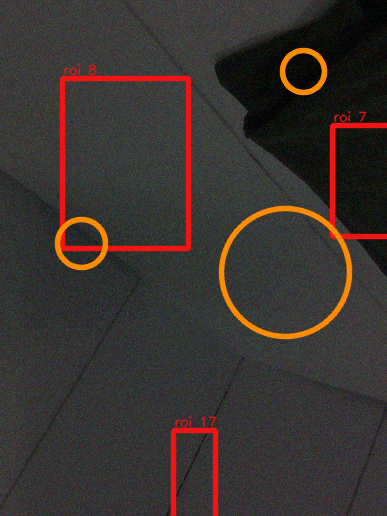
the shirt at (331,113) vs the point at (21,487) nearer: shirt at (331,113)
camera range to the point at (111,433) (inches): 38.5
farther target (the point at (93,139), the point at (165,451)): point at (165,451)
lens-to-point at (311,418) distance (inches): 41.4
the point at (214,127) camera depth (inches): 17.7
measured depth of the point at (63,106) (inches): 22.0
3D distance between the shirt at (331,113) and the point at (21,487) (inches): 32.6
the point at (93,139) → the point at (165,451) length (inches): 29.2
